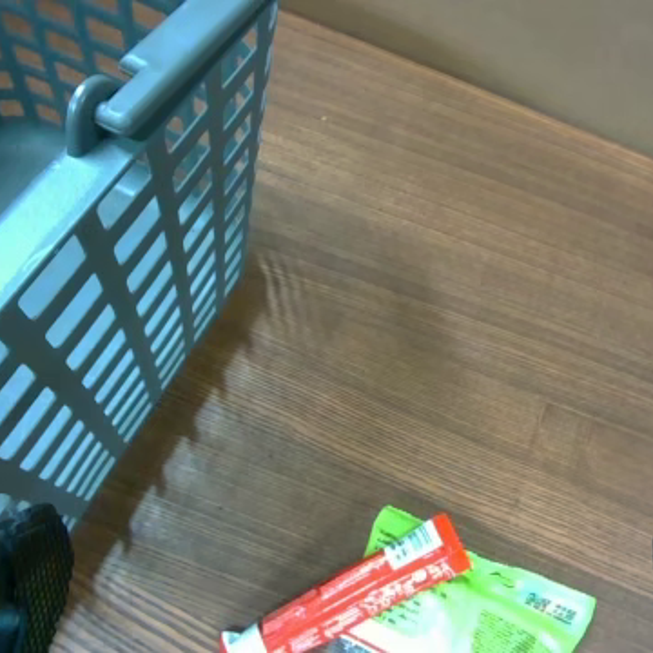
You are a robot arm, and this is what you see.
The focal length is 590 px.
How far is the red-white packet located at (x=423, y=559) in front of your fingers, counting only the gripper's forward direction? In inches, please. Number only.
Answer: 6.8
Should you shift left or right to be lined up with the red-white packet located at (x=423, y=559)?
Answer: right
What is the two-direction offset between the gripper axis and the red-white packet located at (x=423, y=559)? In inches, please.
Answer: 1.3 right, 7.7 down
